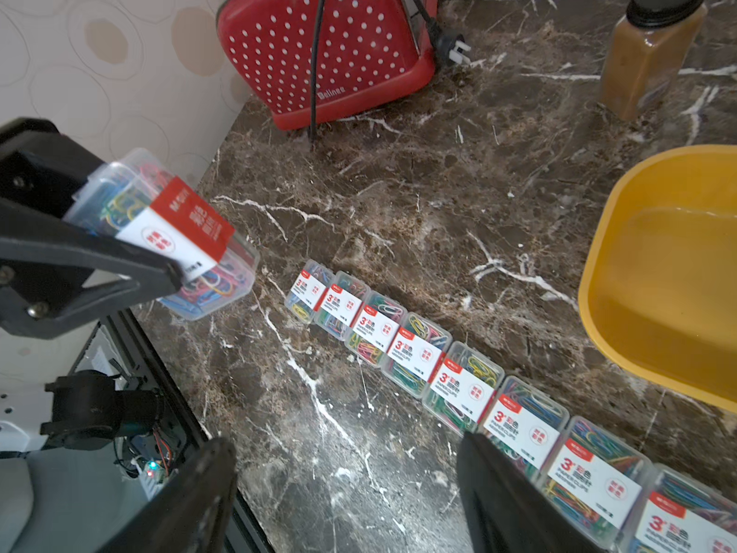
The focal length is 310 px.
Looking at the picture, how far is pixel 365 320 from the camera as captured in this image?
354 mm

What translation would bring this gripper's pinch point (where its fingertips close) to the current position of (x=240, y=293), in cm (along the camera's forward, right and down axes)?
(4.8, -5.5, -4.3)

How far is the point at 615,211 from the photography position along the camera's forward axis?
255 millimetres

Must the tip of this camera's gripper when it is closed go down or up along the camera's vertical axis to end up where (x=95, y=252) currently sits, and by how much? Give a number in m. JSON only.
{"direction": "up", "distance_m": 0.059}

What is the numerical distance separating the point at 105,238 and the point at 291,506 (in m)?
0.360

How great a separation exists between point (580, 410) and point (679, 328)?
0.096 meters

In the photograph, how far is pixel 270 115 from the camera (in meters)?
0.582

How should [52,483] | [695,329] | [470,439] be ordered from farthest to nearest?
[52,483]
[695,329]
[470,439]

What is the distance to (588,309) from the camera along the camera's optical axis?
23.8 centimetres

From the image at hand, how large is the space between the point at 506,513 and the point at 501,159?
36.6 centimetres

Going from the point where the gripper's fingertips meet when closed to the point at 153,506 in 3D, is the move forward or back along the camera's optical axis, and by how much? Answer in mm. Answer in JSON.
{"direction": "back", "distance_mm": 32}

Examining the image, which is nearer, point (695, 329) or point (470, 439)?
point (470, 439)

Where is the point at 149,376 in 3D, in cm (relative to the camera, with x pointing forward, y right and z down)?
(51.3, -38.3, 16.2)

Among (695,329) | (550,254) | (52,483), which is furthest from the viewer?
(52,483)

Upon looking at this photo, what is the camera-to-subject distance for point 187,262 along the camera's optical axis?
127 mm

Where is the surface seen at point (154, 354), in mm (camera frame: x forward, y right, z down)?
(538, -394, 133)

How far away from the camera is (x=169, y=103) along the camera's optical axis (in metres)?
0.581

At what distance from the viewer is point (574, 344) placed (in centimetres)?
29.3

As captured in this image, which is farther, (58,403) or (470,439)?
(58,403)

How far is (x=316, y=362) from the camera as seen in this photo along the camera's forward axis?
1.296ft

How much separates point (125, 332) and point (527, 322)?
0.700 meters

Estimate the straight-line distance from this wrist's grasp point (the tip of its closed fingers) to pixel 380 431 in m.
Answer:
0.268

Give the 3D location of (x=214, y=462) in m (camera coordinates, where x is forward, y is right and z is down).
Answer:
(0.080, -0.042, 0.047)

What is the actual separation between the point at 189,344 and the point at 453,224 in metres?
0.457

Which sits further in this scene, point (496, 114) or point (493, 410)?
point (496, 114)

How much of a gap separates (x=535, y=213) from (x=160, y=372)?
0.608 metres

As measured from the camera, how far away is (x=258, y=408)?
1.359 feet
